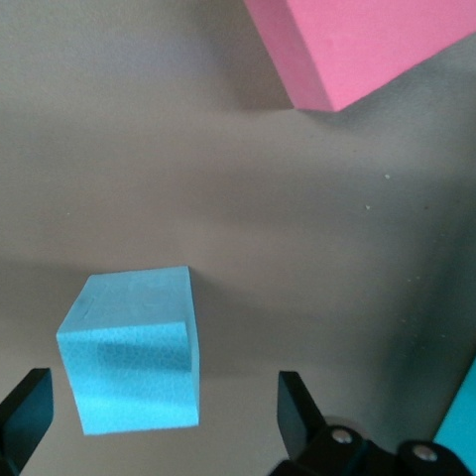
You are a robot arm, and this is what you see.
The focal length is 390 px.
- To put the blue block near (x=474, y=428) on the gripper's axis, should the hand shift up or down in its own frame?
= down
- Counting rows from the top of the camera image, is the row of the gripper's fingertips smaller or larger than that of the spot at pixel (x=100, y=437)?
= smaller
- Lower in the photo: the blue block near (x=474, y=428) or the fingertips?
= the blue block near (x=474, y=428)
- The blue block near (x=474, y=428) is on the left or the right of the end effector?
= right
